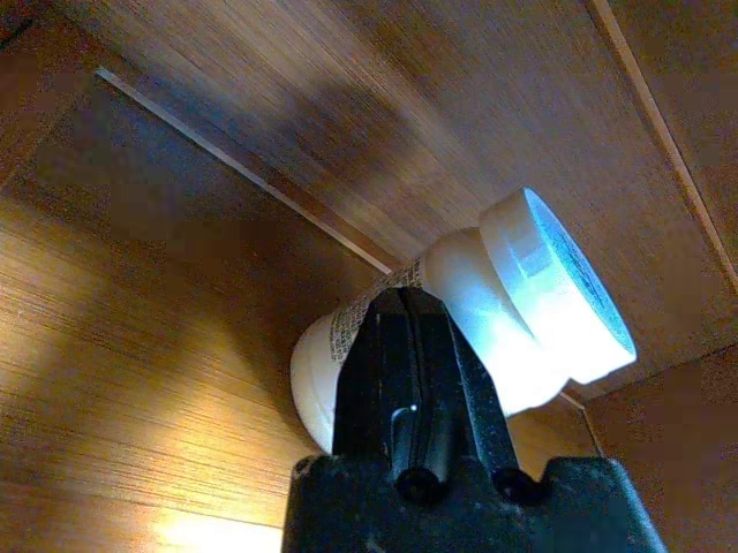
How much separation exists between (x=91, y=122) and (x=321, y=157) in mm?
98

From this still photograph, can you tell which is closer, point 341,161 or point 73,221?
point 73,221

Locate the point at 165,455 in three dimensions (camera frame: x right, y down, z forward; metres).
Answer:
(-0.055, 0.048, 0.121)

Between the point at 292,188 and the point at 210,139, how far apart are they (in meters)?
0.04

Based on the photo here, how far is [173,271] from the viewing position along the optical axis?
0.15m

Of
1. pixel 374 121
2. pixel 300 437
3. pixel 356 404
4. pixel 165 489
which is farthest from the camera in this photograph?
pixel 374 121

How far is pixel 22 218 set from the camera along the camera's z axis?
0.399 feet

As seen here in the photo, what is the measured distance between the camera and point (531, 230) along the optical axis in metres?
0.11

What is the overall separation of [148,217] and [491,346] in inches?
4.73

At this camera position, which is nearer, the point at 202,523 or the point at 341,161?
the point at 202,523

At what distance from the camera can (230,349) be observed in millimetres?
154

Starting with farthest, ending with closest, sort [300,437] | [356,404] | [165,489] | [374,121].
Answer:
[374,121] → [300,437] → [165,489] → [356,404]

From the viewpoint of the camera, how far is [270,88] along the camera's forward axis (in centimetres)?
19.6

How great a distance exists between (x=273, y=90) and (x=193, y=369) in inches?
4.89

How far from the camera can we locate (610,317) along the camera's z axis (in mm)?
114

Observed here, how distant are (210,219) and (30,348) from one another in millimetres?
82

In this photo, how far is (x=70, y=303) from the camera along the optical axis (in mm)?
121

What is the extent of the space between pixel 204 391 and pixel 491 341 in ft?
0.28

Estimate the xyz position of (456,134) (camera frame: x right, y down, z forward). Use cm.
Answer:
(4.2, -7.0, 21.9)

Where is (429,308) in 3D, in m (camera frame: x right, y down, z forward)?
(0.012, 0.006, 0.093)

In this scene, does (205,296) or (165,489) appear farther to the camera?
(205,296)

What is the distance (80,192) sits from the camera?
5.48 inches

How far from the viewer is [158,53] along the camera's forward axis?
179 millimetres
